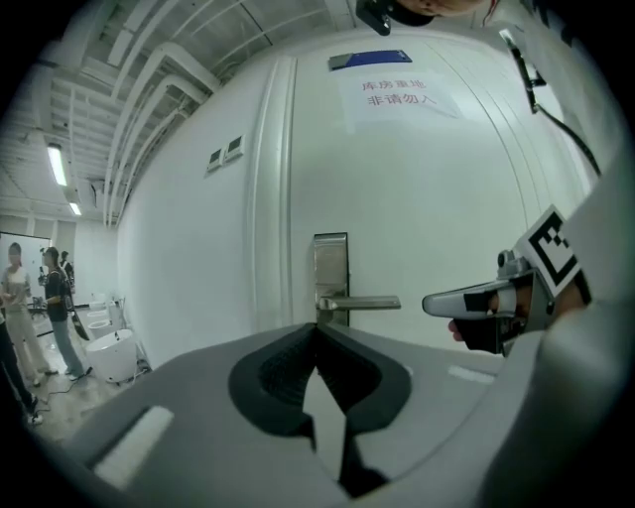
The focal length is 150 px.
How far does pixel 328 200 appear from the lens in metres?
0.307

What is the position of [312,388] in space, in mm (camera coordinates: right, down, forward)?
(-15, 334, 295)

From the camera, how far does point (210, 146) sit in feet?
1.578

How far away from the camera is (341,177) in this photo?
0.299 m

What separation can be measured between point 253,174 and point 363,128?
29.8cm

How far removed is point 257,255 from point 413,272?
336mm

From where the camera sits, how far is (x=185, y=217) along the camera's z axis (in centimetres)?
51.0

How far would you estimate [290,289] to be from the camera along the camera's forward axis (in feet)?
1.080

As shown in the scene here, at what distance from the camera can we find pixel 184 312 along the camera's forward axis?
500mm

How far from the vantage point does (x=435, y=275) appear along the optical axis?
0.238 meters

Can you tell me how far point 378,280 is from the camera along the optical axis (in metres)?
0.272

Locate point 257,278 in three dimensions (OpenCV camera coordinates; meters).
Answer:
(-0.145, 0.060, 0.339)

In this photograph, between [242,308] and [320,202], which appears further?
[242,308]

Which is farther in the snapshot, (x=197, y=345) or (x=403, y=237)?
(x=197, y=345)

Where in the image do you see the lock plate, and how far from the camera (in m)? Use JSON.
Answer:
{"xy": [331, 270], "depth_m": 0.291}

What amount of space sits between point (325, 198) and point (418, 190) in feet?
0.622

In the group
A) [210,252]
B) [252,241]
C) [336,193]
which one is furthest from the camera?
[210,252]

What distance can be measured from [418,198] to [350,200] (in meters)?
0.135
